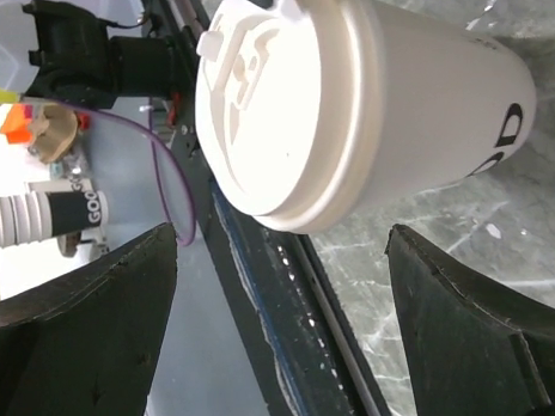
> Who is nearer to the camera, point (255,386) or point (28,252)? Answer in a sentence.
Of point (28,252) and point (255,386), the one nearer the lens is point (255,386).
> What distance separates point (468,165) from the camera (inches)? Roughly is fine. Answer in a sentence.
From the viewpoint of this photo, point (468,165) is 7 inches away.
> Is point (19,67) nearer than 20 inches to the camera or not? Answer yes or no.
yes
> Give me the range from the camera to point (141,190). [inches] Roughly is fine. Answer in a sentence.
The camera is separated from point (141,190) by 26 inches.
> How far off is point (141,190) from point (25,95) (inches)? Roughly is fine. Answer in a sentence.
A string stretched from point (25,95) to point (141,190) would measure 10 inches.
